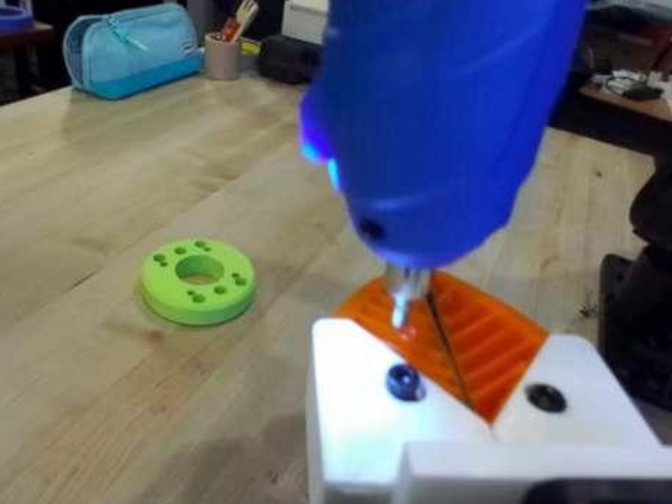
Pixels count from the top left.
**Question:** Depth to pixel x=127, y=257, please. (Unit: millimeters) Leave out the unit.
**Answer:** 438

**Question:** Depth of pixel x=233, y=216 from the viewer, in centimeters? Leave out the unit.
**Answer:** 51.9

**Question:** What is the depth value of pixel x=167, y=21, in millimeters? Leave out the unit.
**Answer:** 769

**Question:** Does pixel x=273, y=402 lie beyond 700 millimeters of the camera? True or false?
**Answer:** false

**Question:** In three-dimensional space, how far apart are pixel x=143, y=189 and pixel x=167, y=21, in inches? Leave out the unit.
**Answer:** 14.5

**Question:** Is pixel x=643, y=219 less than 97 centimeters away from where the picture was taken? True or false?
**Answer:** true

